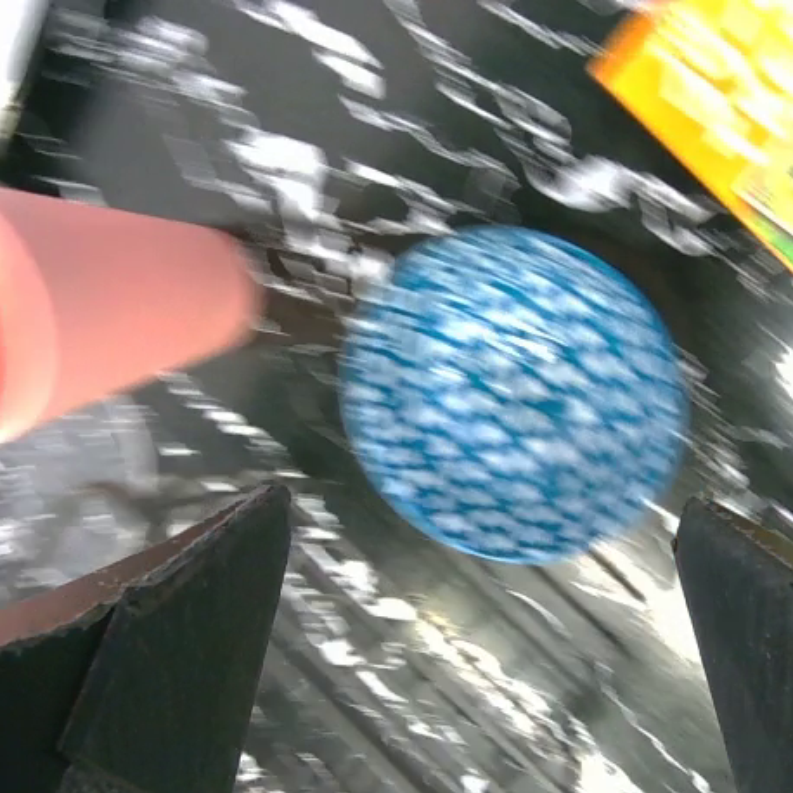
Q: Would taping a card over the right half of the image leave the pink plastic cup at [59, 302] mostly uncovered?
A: yes
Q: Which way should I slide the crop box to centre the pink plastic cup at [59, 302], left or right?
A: left
